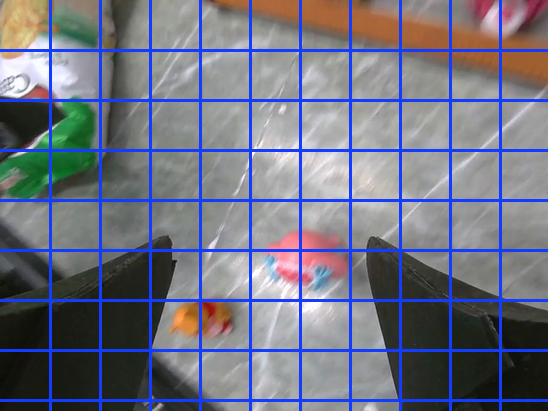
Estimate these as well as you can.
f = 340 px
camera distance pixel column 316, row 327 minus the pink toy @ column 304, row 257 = 0.043 meters.
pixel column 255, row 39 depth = 0.319 meters.
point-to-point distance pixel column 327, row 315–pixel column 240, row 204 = 0.119 meters.
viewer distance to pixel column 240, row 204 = 0.301 meters.
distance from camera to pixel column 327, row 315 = 0.257 meters.
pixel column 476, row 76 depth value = 0.237 meters.
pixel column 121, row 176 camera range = 0.367 meters.
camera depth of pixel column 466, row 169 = 0.232 meters.
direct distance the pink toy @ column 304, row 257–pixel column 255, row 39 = 0.220 meters.
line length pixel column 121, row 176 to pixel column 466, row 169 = 0.332 meters.
